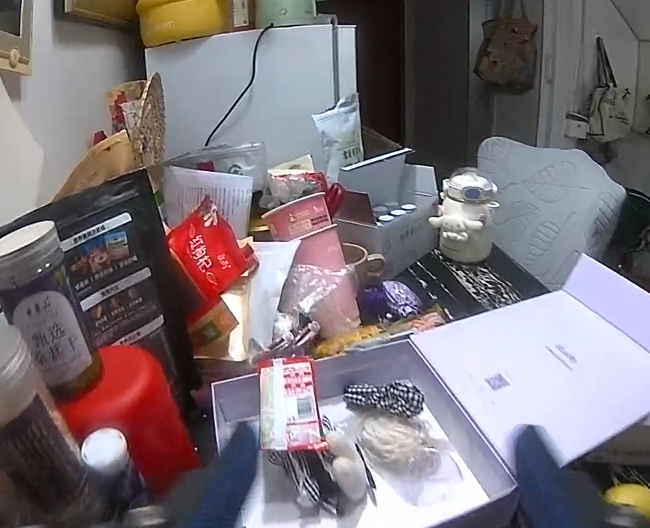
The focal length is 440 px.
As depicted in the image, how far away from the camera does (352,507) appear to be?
33.8 cm

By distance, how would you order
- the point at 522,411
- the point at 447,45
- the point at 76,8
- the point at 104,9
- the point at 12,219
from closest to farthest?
the point at 522,411 → the point at 12,219 → the point at 76,8 → the point at 104,9 → the point at 447,45

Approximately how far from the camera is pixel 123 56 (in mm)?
947

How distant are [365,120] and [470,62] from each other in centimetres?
124.9

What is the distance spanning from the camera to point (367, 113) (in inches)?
152.87

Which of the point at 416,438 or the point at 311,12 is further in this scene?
the point at 311,12

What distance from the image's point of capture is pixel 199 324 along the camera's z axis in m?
0.43

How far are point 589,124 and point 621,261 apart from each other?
729mm

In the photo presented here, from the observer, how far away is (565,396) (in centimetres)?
34.4

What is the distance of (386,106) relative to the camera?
3.85 m

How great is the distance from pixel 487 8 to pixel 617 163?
1.52 meters

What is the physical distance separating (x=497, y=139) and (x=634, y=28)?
5.727ft

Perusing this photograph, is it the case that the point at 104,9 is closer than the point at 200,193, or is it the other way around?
the point at 200,193

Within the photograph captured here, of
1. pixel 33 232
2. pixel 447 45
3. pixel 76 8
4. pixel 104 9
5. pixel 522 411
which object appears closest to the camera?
pixel 33 232

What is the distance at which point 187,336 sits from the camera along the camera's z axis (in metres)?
0.44

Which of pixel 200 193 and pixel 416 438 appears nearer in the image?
pixel 416 438

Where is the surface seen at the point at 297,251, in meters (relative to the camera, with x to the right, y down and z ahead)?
(-0.033, -0.015, 0.518)

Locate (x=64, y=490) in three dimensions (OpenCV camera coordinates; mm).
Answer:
(-170, 133, 210)

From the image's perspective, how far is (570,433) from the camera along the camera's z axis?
30.6 cm

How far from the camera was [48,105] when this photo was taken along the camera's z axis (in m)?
0.58

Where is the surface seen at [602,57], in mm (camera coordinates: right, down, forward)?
(1330, -1093, 1688)

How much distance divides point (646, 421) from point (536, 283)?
15.86 inches

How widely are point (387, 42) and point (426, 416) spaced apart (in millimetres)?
3859
